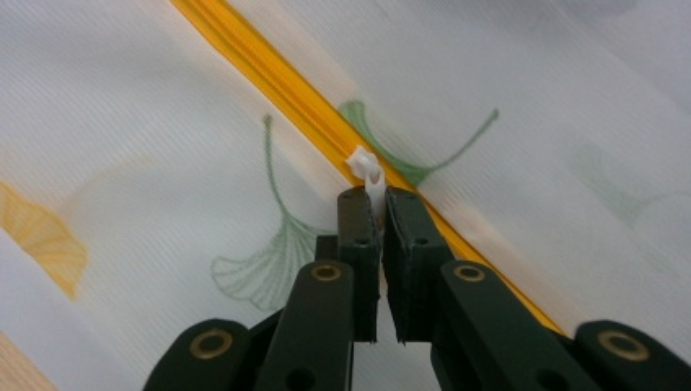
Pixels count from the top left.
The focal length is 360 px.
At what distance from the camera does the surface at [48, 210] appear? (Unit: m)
The depth is 0.119 meters.
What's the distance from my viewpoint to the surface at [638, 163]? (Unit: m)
0.143 meters, roughly.
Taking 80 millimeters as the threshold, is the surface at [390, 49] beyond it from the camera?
yes
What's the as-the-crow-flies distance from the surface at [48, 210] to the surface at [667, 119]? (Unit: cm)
24.5 centimeters
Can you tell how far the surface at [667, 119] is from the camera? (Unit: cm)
Maybe 15.2 centimeters.
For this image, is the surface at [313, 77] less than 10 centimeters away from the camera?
no
